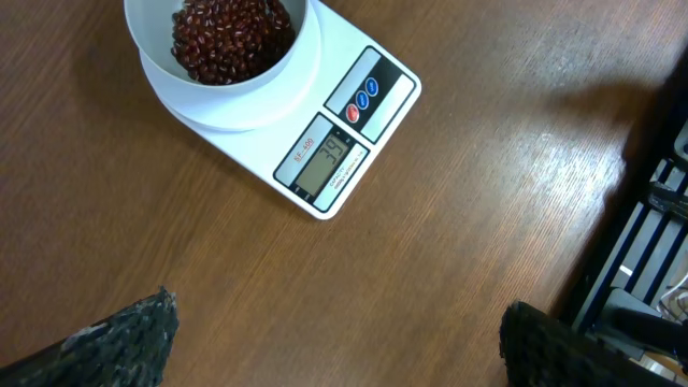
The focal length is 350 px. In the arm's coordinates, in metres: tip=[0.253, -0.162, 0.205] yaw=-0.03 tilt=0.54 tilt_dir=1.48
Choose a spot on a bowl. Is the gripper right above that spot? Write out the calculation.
Bowl: pixel (154, 39)
Going straight down, the gripper lands at: (333, 251)
Gap right in the image ≈ -0.131 m
Gap up in the image ≈ 0.153 m
Image right, in the arm's axes = (cos(yaw), sin(yaw)) = (cos(-0.03), sin(-0.03)) = (1.000, -0.030)
Image up, in the arm's axes = (-sin(yaw), cos(yaw)) = (0.030, 1.000)
Move = gap right · image right + gap up · image up = -0.131 · (1.000, -0.030) + 0.153 · (0.030, 1.000) = (-0.126, 0.157) m
Goal = tip + move = (0.253, -0.162) + (-0.126, 0.157) = (0.127, -0.005) m
Length of the move = √((-0.126)² + 0.157²) = 0.201 m
Lined up (within 0.02 m)? 0.201 ≥ 0.02, so no
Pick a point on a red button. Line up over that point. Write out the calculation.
Red button: pixel (352, 111)
Going straight down, the gripper lands at: (333, 251)
Gap right in the image ≈ 0.013 m
Gap up in the image ≈ 0.121 m
Image right, in the arm's axes = (cos(yaw), sin(yaw)) = (cos(-0.03), sin(-0.03)) = (1.000, -0.030)
Image up, in the arm's axes = (-sin(yaw), cos(yaw)) = (0.030, 1.000)
Move = gap right · image right + gap up · image up = 0.013 · (1.000, -0.030) + 0.121 · (0.030, 1.000) = (0.017, 0.121) m
Goal = tip + move = (0.253, -0.162) + (0.017, 0.121) = (0.270, -0.041) m
Length of the move = √(0.017² + 0.121²) = 0.122 m
Lined up before the move (within 0.02 m)? 0.122 ≥ 0.02, so no
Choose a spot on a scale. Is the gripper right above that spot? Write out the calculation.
Scale: pixel (304, 130)
Going straight down, the gripper lands at: (333, 251)
Gap right in the image ≈ -0.027 m
Gap up in the image ≈ 0.103 m
Image right, in the arm's axes = (cos(yaw), sin(yaw)) = (cos(-0.03), sin(-0.03)) = (1.000, -0.030)
Image up, in the arm's axes = (-sin(yaw), cos(yaw)) = (0.030, 1.000)
Move = gap right · image right + gap up · image up = -0.027 · (1.000, -0.030) + 0.103 · (0.030, 1.000) = (-0.024, 0.104) m
Goal = tip + move = (0.253, -0.162) + (-0.024, 0.104) = (0.229, -0.058) m
Length of the move = √((-0.024)² + 0.104²) = 0.107 m
Lined up (within 0.02 m)? 0.107 ≥ 0.02, so no
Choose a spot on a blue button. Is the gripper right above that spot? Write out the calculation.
Blue button: pixel (371, 84)
Going straight down, the gripper lands at: (333, 251)
Gap right in the image ≈ 0.030 m
Gap up in the image ≈ 0.146 m
Image right, in the arm's axes = (cos(yaw), sin(yaw)) = (cos(-0.03), sin(-0.03)) = (1.000, -0.030)
Image up, in the arm's axes = (-sin(yaw), cos(yaw)) = (0.030, 1.000)
Move = gap right · image right + gap up · image up = 0.030 · (1.000, -0.030) + 0.146 · (0.030, 1.000) = (0.034, 0.145) m
Goal = tip + move = (0.253, -0.162) + (0.034, 0.145) = (0.287, -0.017) m
Length of the move = √(0.034² + 0.145²) = 0.149 m
Lined up (within 0.02 m)? 0.149 ≥ 0.02, so no
